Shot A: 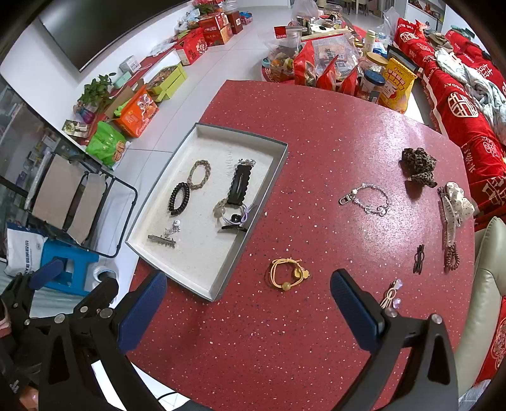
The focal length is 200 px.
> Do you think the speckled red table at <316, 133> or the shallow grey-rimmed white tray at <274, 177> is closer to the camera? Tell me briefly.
The shallow grey-rimmed white tray, it seems.
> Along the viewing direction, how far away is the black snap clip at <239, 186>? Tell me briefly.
That's 0.340 m.
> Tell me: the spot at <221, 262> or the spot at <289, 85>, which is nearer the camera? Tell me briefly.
The spot at <221, 262> is the nearer one.
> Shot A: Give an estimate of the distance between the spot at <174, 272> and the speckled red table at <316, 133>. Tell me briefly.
Best guess: 0.390 m.
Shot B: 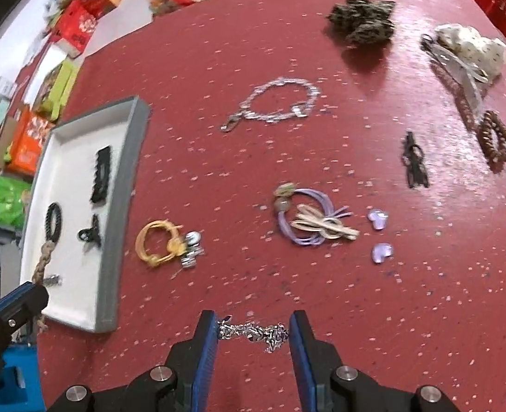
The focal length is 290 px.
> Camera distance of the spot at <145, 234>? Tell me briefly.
Roughly 0.290 m.
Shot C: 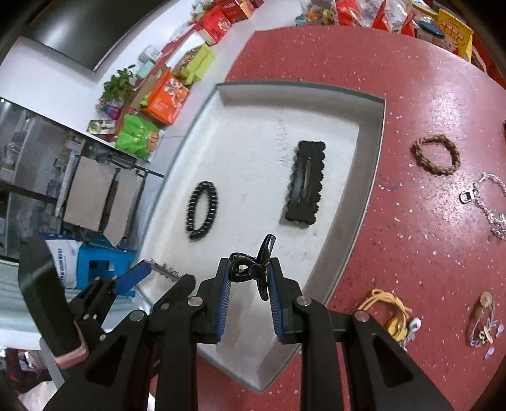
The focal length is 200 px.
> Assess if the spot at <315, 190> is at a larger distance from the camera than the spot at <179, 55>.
no
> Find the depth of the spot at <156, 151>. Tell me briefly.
About 1.258 m from the camera.
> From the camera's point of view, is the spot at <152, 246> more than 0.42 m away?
no
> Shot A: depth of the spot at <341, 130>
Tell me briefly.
Somewhere near 0.357 m.
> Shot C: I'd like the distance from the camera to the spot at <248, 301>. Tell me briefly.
Estimated at 0.171 m.
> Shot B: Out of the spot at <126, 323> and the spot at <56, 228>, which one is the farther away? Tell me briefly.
The spot at <56, 228> is the more distant one.
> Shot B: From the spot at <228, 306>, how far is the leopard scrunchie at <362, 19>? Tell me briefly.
I get 0.352 m.
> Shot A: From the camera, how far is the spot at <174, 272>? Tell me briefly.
About 0.318 m from the camera.
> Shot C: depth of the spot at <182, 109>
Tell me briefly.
1.240 m, roughly.
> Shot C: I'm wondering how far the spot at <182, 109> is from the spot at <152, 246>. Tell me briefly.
1.357 m or so.
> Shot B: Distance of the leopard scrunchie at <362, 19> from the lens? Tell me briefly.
Depth: 0.269 m.
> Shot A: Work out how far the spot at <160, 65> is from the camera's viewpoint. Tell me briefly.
The spot at <160, 65> sits about 1.289 m away.
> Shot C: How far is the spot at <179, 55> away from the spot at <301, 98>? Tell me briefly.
1.729 m or so.
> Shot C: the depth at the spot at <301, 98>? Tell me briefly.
I'd estimate 0.184 m.
